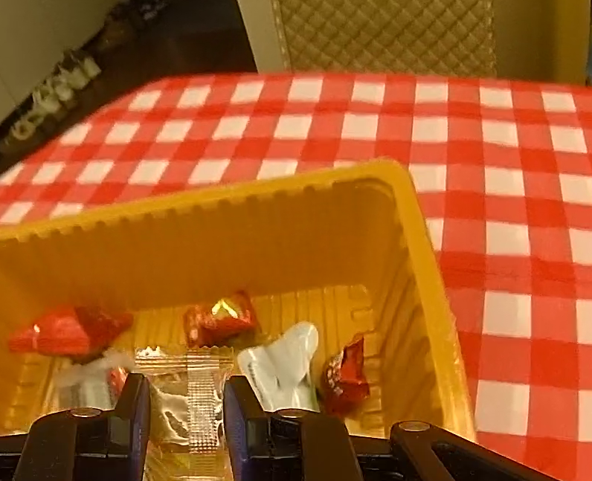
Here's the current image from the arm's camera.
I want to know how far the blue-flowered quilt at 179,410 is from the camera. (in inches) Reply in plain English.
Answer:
I don't see any blue-flowered quilt in this image.
How far back from the lens is the orange plastic tray at 188,218? (in inches) Reply in plain English.
Answer:
Depth: 11.8 inches.
